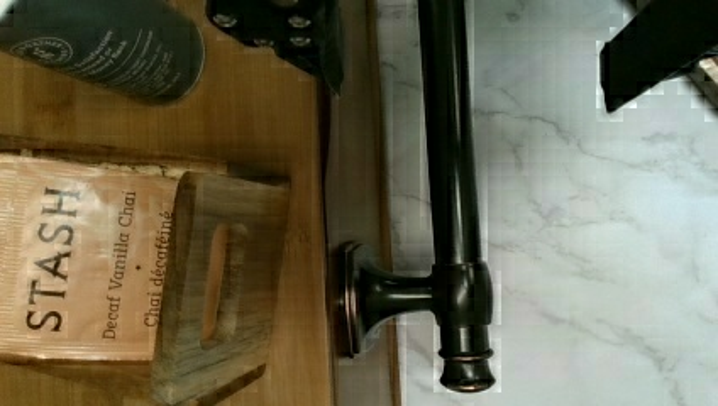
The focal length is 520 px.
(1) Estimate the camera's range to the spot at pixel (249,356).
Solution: About 191 mm
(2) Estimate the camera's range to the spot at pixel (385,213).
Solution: About 321 mm
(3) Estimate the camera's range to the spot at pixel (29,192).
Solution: About 168 mm
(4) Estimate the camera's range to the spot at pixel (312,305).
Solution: About 203 mm
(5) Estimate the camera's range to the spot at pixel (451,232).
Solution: About 233 mm
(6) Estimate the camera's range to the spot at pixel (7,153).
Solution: About 171 mm
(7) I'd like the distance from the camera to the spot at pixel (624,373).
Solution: About 290 mm
